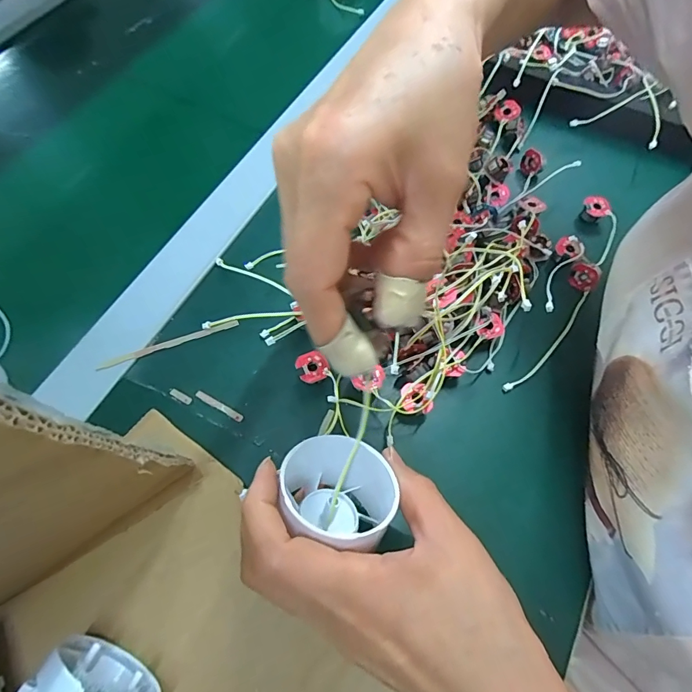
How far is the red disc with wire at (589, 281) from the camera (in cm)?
29.4
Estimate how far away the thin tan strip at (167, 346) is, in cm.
28.3
